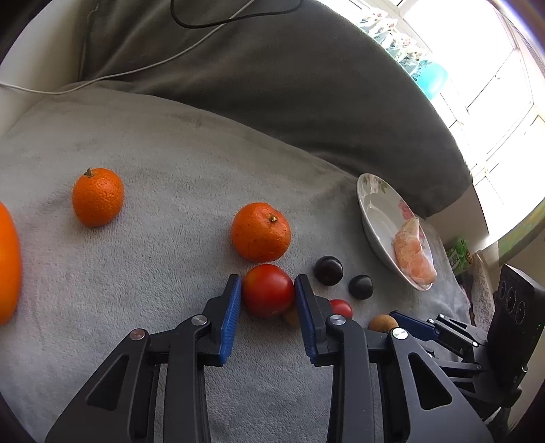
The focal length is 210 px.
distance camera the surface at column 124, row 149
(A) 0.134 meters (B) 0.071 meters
(A)
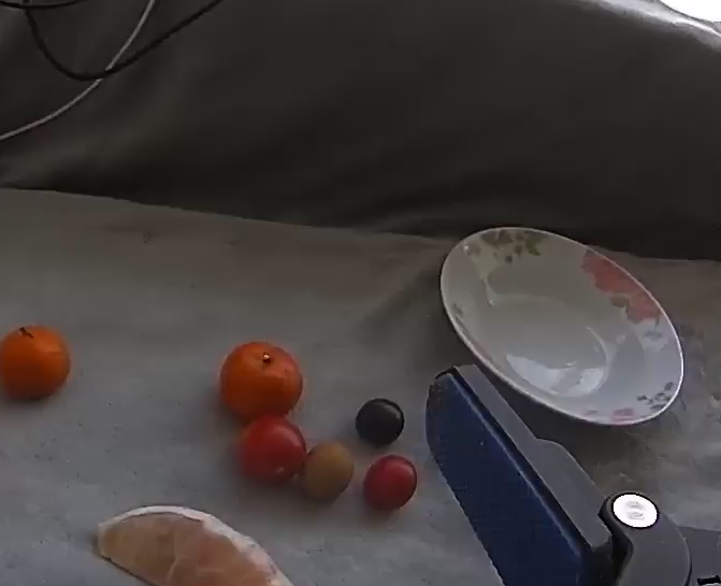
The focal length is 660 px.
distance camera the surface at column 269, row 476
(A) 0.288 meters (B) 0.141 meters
(A)
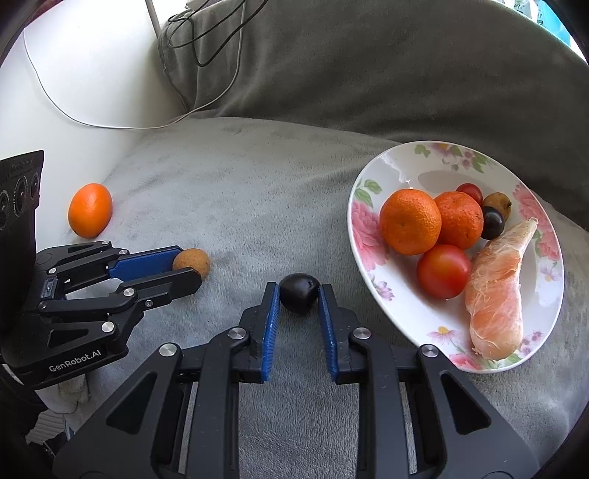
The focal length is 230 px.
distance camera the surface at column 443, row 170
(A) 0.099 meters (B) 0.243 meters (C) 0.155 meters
(C)
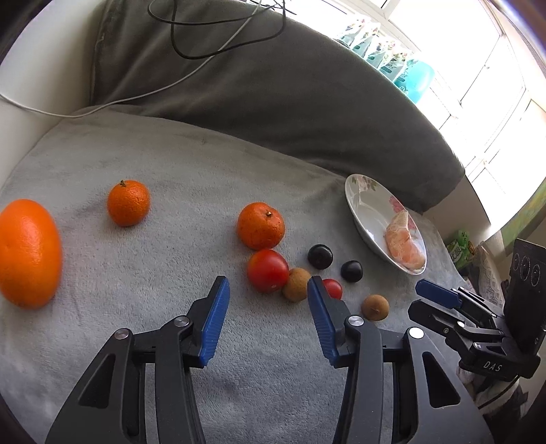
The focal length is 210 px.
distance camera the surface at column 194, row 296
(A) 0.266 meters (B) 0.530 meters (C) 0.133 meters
(C)
